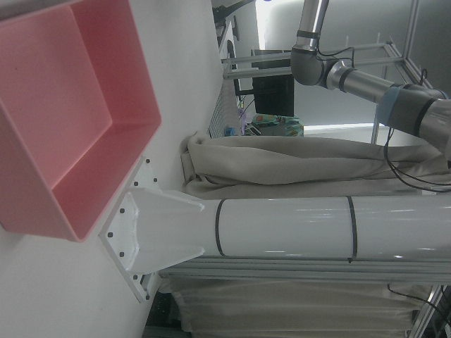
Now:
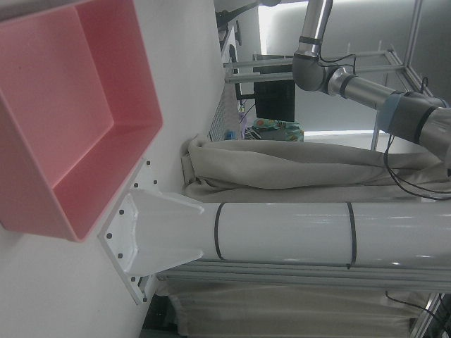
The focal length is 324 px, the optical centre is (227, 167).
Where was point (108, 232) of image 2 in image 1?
[109, 231]
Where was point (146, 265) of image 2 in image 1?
[148, 263]
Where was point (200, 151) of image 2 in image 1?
[200, 148]
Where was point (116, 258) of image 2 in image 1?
[118, 256]
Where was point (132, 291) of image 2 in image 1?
[134, 289]
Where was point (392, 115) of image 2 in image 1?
[392, 108]
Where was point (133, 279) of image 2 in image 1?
[135, 277]
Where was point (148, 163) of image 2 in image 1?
[147, 161]
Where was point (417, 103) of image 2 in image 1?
[416, 95]
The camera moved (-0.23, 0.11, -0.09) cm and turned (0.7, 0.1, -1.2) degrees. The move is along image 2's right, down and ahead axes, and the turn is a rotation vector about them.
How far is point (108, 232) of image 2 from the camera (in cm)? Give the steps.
Same point in image 1: (109, 231)
Lens distortion: small
Corrected for the turn = (109, 231) rotated by (-0.7, -0.1, 1.2) degrees = (107, 233)
Parallax in x = 107 - 108 = -1 px, too small to triangulate
Depth ≈ 60.0 cm
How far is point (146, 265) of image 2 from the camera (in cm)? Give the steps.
Same point in image 1: (148, 263)
Lens distortion: small
Corrected for the turn = (148, 263) rotated by (-0.7, -0.1, 1.2) degrees = (145, 266)
Parallax in x = 145 - 146 = -1 px, too small to triangulate
Depth ≈ 65.9 cm
